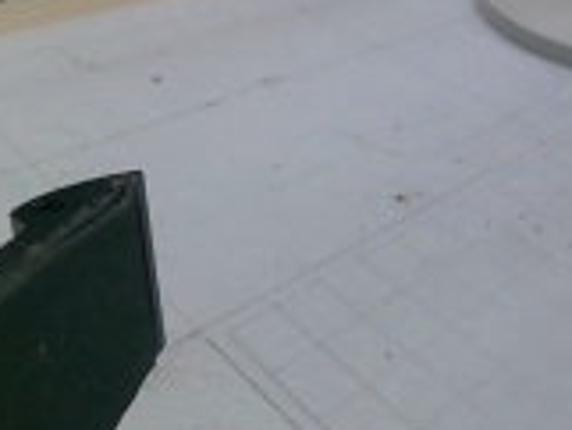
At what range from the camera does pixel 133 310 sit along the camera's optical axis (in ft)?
0.291

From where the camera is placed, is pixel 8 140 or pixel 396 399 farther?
pixel 8 140

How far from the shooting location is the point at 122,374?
0.087 metres

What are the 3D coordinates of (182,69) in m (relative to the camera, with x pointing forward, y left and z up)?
(0.422, 0.052, 0.077)

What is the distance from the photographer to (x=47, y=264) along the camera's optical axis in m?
0.074

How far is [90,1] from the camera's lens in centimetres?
49.5

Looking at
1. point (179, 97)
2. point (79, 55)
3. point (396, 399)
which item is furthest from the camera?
point (79, 55)

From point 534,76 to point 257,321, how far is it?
23.8 cm

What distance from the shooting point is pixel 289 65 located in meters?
0.428

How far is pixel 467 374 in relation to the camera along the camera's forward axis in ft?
0.820

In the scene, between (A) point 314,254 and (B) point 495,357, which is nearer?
(B) point 495,357

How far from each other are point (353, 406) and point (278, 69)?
8.99 inches

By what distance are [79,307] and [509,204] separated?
0.270 meters

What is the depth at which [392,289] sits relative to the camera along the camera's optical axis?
28.4 cm

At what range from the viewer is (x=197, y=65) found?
1.402ft

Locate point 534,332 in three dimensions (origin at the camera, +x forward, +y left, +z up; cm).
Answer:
(26.4, -8.7, -4.2)

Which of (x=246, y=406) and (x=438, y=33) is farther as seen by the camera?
(x=438, y=33)

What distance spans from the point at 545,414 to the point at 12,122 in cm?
27.0

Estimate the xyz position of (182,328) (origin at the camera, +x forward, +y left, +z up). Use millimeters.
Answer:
(272, 32, -37)

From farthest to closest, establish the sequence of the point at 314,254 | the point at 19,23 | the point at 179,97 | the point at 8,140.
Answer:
the point at 19,23 → the point at 179,97 → the point at 8,140 → the point at 314,254

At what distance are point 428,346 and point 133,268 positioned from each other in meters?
0.189

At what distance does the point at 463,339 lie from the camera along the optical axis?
0.262m

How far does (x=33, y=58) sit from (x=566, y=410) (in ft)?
1.062
